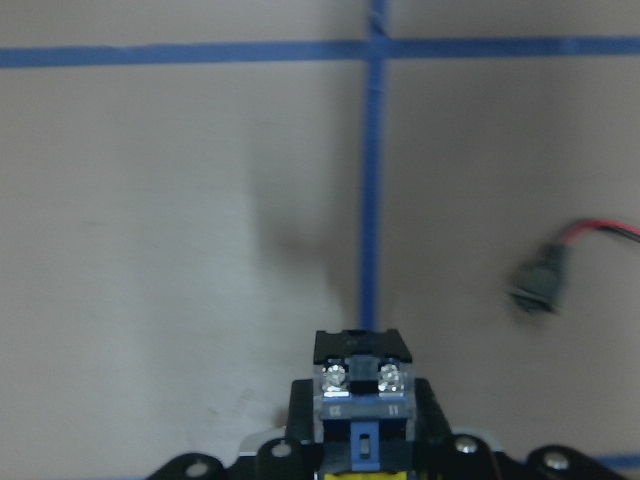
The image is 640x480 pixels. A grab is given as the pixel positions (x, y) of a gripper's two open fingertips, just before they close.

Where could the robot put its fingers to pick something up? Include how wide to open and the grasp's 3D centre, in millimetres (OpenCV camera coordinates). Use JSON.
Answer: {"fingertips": [[512, 253], [561, 309]], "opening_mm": 43, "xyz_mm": [117, 22, 254]}

